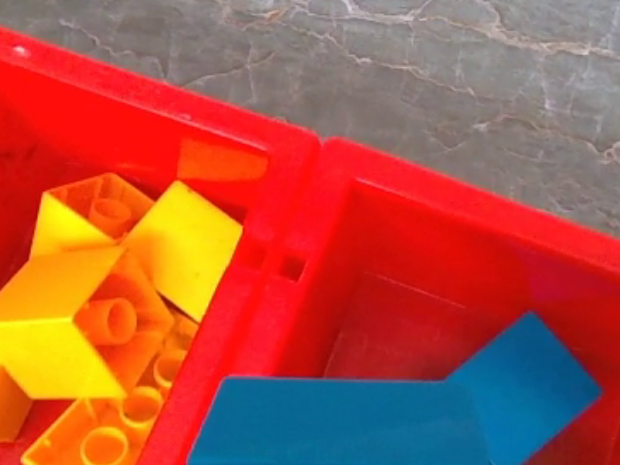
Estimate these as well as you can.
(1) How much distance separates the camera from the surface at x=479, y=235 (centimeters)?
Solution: About 16.1 centimeters
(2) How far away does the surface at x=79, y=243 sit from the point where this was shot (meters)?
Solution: About 0.218 meters
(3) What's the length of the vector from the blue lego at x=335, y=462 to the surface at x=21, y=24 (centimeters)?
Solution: About 27.3 centimeters
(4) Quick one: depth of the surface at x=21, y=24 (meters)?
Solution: About 0.288 meters
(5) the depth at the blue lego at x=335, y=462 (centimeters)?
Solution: About 6.9 centimeters
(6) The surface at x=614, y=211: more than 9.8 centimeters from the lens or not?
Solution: Yes
